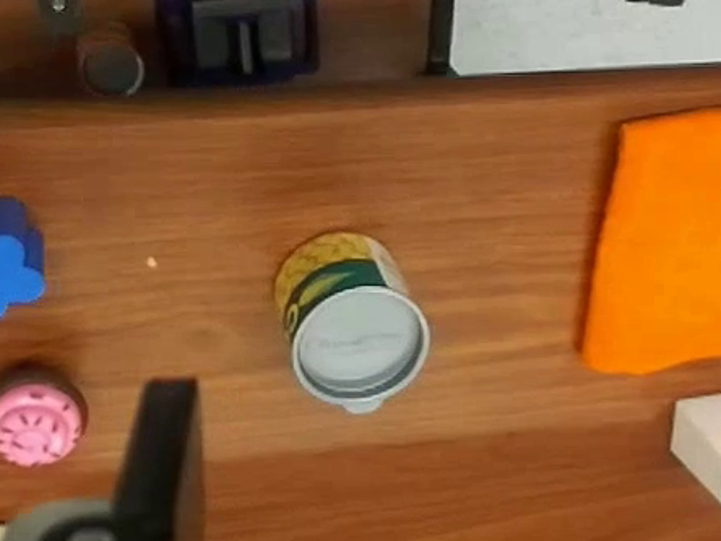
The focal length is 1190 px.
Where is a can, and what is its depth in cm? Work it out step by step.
Pixel: (356, 327)
Endpoints: (304, 243), (388, 397)
Size in pixels = √((388 − 304)² + (397 − 243)²) = 175 px
Actual size ≈ 8.8 cm
Depth = focal length × actual size ÷ size in pixels = 1190 × 8.8 ÷ 175 = 59.8 cm
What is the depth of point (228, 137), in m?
0.549
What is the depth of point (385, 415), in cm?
65.2
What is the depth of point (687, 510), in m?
0.736
